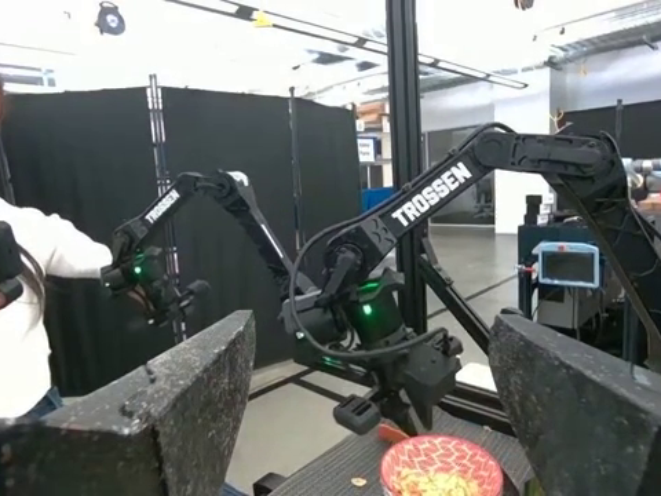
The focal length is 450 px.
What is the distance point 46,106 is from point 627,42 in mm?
5178

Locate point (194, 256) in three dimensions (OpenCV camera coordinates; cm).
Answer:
(-76.7, 5.2, 249.9)

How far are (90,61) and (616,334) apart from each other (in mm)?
3961

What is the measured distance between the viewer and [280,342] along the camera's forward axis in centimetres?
304.1

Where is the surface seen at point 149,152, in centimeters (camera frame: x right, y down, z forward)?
(-94.2, -49.6, 229.4)

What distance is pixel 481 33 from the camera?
4613 mm

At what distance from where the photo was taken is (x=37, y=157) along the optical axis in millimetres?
2164

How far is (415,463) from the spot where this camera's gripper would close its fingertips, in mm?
424

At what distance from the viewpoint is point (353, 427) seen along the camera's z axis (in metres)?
0.494

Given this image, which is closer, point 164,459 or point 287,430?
point 164,459

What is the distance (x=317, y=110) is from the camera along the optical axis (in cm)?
304.8

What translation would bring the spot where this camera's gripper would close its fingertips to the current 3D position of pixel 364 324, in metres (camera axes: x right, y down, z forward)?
(0.029, 0.068, 0.398)

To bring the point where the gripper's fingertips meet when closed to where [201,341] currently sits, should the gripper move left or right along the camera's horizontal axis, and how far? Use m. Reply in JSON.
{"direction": "left", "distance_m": 0.034}

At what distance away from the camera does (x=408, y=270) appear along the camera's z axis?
66.3 centimetres

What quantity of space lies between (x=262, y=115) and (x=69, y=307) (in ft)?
4.976

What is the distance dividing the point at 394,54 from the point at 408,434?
0.508 metres

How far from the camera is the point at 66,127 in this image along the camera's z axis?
2185 mm

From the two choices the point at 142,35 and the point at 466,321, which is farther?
the point at 142,35

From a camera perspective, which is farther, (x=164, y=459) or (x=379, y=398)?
(x=379, y=398)

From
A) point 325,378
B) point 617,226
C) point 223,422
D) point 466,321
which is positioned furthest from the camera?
point 325,378

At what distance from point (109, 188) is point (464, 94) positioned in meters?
4.082

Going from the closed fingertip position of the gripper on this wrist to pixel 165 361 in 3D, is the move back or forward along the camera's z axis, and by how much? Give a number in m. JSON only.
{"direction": "back", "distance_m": 0.034}

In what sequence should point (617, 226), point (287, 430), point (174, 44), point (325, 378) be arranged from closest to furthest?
point (617, 226)
point (287, 430)
point (325, 378)
point (174, 44)

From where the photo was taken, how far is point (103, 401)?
2.43 inches

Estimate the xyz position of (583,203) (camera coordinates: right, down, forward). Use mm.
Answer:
(249, -44, 439)

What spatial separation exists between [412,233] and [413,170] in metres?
0.092

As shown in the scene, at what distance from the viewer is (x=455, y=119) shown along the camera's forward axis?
16.565 feet
